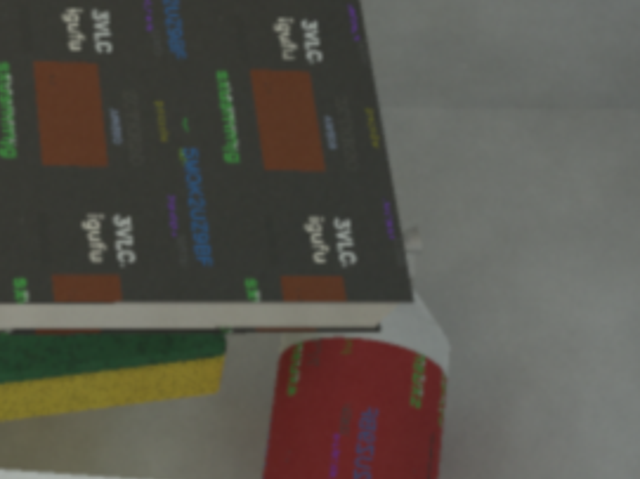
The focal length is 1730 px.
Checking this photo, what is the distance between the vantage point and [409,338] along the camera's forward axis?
61.3 cm

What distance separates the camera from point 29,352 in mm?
566

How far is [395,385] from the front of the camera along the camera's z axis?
60.3 centimetres

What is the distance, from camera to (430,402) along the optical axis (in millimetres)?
612

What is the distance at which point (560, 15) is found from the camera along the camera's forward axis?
2.130 ft

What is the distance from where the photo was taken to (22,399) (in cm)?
57.3
